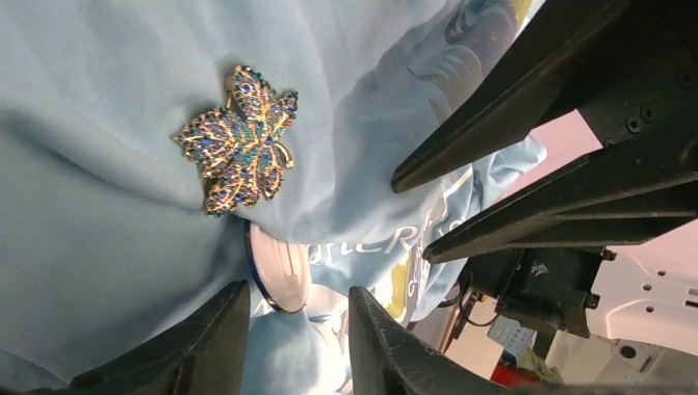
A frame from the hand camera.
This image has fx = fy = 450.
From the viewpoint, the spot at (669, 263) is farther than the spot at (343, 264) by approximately 0.49 m.
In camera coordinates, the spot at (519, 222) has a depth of 0.14 m.
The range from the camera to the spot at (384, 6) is 0.18 m.
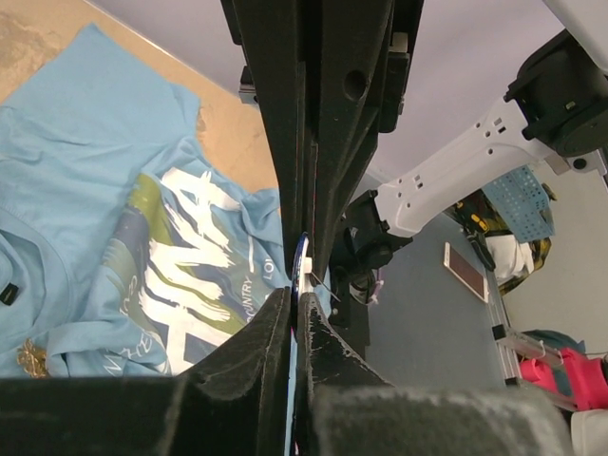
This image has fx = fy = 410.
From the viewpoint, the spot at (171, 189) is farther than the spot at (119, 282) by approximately 0.13 m.
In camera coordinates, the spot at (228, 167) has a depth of 0.59 m.
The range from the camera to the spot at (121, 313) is 0.37 m.
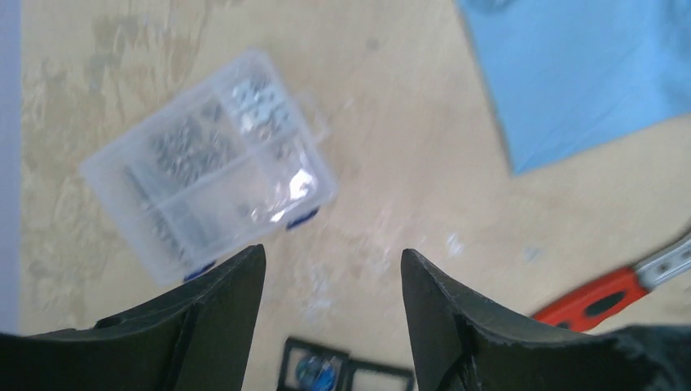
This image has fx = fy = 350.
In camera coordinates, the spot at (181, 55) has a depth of 0.32 m.
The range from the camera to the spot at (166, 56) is 0.32 m.
